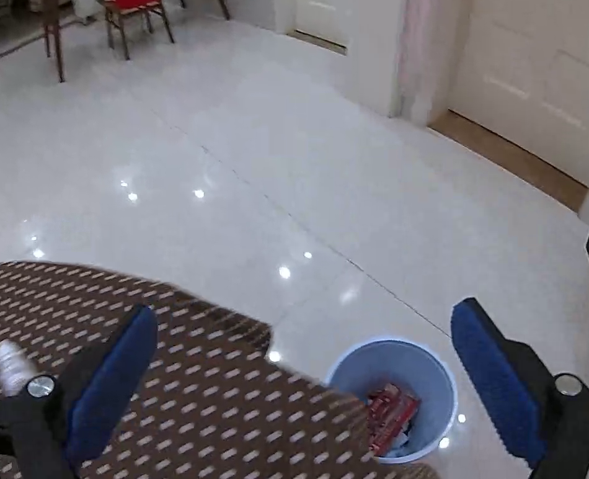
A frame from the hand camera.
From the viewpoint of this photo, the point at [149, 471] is 0.16 m away.
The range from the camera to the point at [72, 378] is 0.07 m.
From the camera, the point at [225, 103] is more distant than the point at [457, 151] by 0.28 m.
